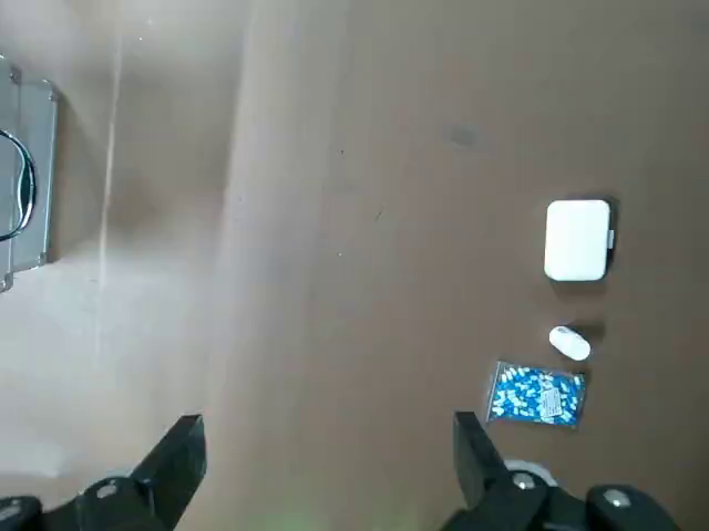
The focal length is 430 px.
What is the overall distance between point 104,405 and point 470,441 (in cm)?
68.1

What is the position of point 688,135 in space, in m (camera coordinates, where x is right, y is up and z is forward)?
(0.451, 0.179, 0.578)

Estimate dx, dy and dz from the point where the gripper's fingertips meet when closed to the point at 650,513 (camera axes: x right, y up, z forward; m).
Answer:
(0.067, 0.005, -0.070)

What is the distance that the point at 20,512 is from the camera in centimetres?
9.0

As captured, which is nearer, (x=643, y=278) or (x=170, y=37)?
(x=170, y=37)

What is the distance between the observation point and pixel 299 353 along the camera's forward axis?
2.055 ft

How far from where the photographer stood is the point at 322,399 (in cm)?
63.8

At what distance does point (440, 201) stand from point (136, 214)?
1.378 ft

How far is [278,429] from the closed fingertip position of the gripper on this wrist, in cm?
53.7

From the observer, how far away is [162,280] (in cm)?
60.7

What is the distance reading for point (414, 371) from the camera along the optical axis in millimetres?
632

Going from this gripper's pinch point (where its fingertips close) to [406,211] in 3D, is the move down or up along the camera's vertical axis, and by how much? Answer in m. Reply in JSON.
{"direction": "up", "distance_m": 0.131}

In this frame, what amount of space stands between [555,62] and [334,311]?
0.449 metres

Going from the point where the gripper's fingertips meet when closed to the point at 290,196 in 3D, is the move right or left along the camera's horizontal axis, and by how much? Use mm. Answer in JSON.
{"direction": "left", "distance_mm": 81}

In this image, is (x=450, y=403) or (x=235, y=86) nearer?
(x=235, y=86)

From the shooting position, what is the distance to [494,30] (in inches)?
21.83

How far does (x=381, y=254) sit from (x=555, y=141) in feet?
0.925

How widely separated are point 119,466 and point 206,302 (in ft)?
0.991

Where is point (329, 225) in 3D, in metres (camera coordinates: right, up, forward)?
(-0.036, 0.059, 0.595)

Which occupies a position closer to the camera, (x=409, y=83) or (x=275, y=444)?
(x=409, y=83)

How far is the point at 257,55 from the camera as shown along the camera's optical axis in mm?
558

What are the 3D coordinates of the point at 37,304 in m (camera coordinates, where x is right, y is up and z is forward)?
(-0.459, -0.054, 0.613)

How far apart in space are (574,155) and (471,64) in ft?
0.612

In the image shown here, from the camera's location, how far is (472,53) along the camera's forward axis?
1.834ft

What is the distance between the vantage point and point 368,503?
666 millimetres
